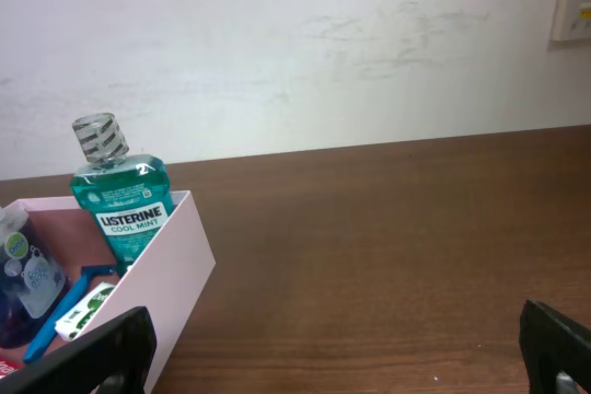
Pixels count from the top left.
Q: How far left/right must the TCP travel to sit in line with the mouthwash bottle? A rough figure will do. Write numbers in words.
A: seventeen centimetres left
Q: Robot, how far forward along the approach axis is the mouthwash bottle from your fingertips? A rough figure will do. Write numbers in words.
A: twenty centimetres
